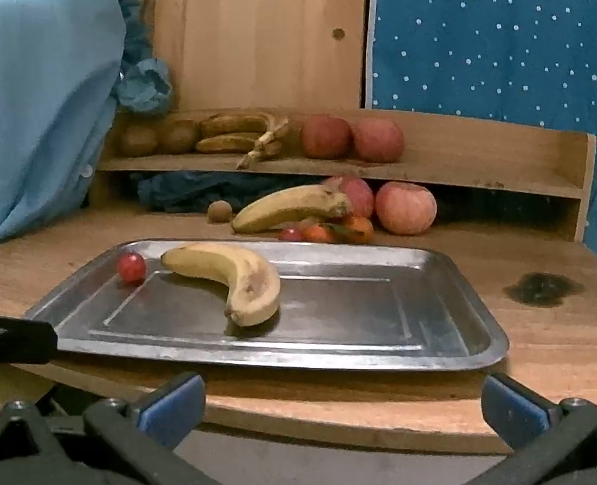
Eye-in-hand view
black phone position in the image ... No black phone in this image
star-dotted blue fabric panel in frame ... Yep
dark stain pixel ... (540, 288)
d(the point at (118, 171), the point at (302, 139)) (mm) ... 298
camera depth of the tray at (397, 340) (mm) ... 250
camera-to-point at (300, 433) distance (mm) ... 185
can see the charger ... Nope
